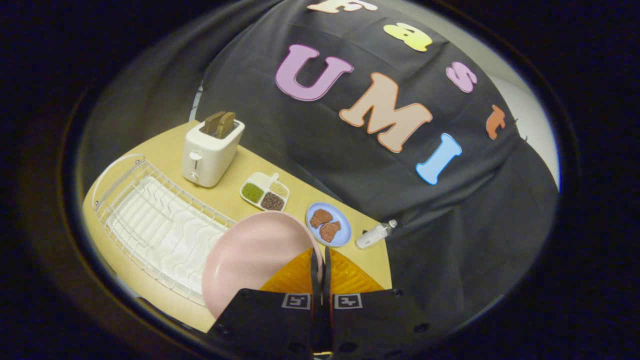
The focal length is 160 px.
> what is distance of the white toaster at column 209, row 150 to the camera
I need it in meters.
0.339 meters
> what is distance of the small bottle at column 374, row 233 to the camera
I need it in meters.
0.579 meters
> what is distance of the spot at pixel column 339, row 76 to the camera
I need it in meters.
0.549 meters
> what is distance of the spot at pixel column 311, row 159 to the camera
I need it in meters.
0.826 meters
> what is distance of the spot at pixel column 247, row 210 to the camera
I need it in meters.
0.484 meters
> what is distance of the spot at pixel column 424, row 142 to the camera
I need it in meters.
0.668 meters
